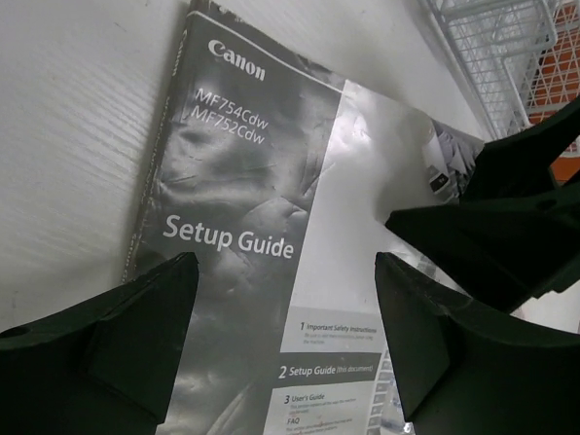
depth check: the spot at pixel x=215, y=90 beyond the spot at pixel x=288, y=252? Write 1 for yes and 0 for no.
0
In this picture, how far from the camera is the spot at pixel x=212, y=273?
Estimated at 17.5 centimetres.
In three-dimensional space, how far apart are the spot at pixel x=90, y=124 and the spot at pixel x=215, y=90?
I'd say 5.2 centimetres.
